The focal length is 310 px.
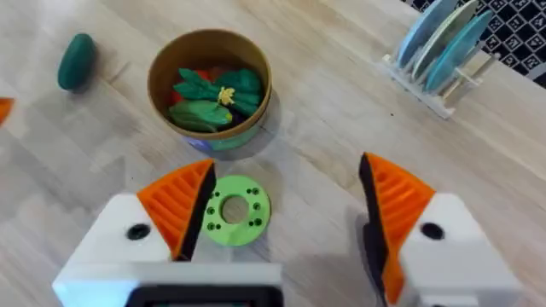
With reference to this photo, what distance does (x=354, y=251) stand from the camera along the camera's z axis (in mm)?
394

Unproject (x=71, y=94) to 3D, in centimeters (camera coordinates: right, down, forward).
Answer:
(-30.0, -8.0, 45.6)

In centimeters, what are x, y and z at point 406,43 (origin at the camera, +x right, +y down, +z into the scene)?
(16.5, -13.3, 39.6)

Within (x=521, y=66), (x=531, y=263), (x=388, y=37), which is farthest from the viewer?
(x=521, y=66)

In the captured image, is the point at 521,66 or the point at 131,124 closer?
the point at 131,124

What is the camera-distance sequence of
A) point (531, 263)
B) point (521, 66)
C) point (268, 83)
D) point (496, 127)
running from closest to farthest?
point (268, 83) → point (531, 263) → point (496, 127) → point (521, 66)

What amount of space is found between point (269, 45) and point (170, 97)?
0.593 ft

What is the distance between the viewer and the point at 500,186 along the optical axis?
0.422 meters

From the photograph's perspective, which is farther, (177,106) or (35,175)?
(35,175)

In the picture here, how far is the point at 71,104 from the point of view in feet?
1.481

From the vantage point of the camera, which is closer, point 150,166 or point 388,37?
point 150,166

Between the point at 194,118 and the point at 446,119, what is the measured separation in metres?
0.352

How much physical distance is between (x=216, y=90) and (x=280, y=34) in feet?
0.618

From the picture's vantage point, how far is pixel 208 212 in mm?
390

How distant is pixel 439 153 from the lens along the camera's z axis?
43.5 cm

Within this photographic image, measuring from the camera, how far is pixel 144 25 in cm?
49.5

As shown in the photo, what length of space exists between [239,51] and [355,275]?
1.034 feet

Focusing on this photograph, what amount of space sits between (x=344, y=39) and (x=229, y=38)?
0.200m

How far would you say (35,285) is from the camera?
378mm

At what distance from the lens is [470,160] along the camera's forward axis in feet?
1.418

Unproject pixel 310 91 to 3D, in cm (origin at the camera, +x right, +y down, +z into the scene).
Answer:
(5.1, -8.5, 46.2)

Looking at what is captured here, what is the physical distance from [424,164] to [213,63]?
320 millimetres

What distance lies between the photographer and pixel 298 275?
1.263 feet
